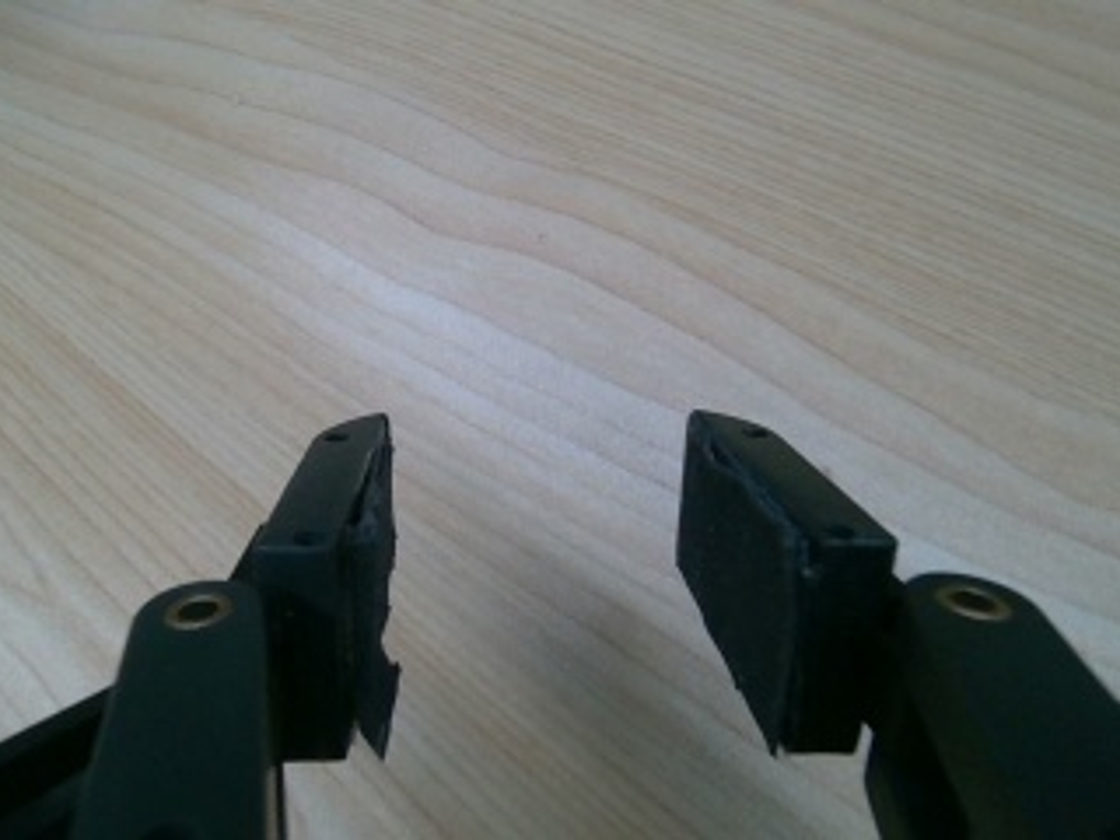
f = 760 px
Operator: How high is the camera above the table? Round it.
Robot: 13 centimeters
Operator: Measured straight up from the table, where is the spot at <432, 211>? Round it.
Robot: 0 centimeters
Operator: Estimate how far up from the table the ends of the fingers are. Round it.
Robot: 3 centimeters
